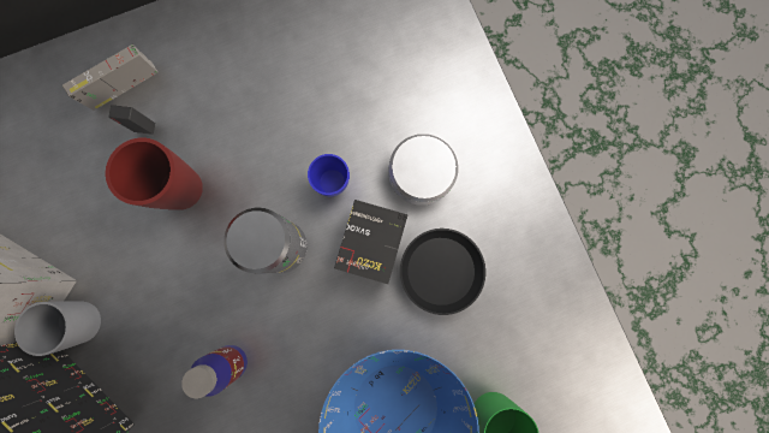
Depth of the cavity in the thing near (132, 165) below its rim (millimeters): 98
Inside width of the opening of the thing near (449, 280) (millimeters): 100
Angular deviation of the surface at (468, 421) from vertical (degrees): 15
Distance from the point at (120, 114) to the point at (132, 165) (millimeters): 67
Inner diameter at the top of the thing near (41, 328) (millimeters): 53
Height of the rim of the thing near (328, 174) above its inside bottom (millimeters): 46
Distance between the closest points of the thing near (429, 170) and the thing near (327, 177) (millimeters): 49
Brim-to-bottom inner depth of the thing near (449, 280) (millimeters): 15
